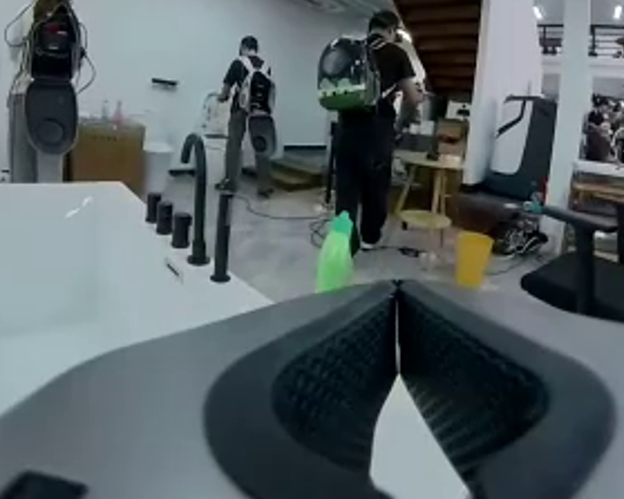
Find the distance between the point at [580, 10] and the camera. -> approximately 1.63 m
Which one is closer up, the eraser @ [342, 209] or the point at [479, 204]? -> not visible
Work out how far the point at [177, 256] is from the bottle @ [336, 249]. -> approximately 0.52 m
